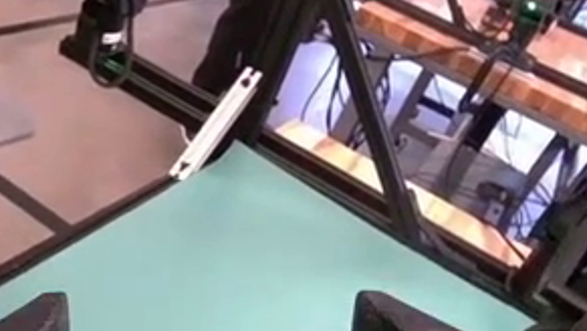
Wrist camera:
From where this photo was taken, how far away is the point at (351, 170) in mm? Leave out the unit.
856
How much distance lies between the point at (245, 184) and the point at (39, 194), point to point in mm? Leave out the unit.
1223
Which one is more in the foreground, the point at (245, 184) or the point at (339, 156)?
point at (245, 184)
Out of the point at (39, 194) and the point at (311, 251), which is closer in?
point at (311, 251)
